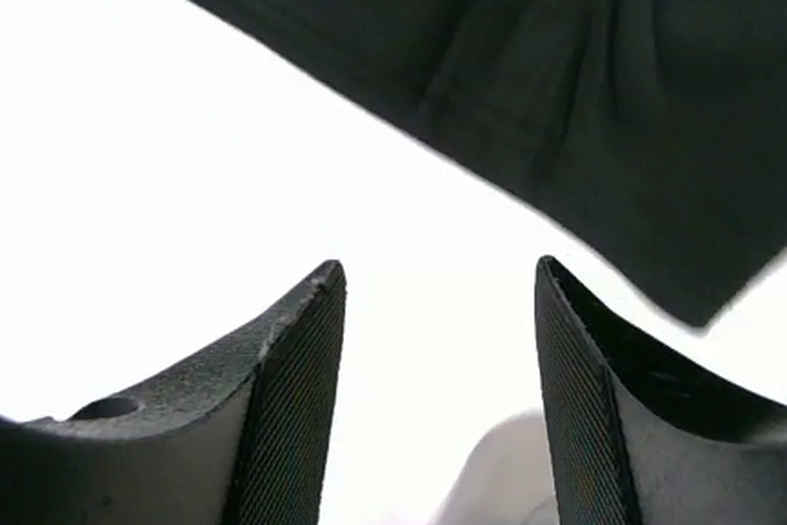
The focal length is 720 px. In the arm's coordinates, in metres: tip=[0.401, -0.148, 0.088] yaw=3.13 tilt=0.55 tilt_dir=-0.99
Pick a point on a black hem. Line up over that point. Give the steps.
Black hem: pixel (477, 158)
Spot straight below the gripper: (517, 143)
Offset right in the image ≈ -0.013 m
Offset up in the image ≈ -0.007 m
Image right, in the arm's axes = (cos(yaw), sin(yaw)) = (cos(3.13), sin(3.13)) = (-1.000, 0.012)
Image up, in the arm's axes = (-sin(yaw), cos(yaw)) = (-0.012, -1.000)
Move = offset right × image right + offset up × image up = -0.013 × (-1.000, 0.012) + (-0.007) × (-0.012, -1.000) = (0.013, 0.007) m
Goal = tip + move = (0.401, -0.148) + (0.013, 0.007) = (0.414, -0.141) m
Length of the move = √(0.013² + 0.007²) = 0.015 m
Lined up already (within 0.02 m)? 0.015 < 0.02, so yes
